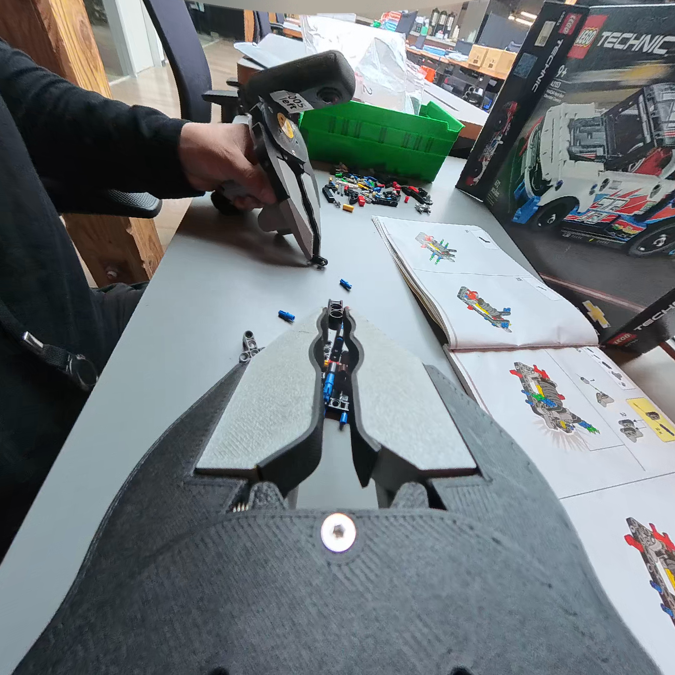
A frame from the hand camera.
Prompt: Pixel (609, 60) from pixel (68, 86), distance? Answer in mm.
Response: 621 millimetres

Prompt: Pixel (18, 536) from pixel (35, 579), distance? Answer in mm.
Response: 24 millimetres

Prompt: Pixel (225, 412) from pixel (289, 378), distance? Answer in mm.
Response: 21 millimetres

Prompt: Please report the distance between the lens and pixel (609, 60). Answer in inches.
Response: 13.7 inches

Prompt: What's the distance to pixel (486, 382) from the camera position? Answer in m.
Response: 0.253 metres

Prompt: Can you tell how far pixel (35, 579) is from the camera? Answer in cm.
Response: 12.9 centimetres

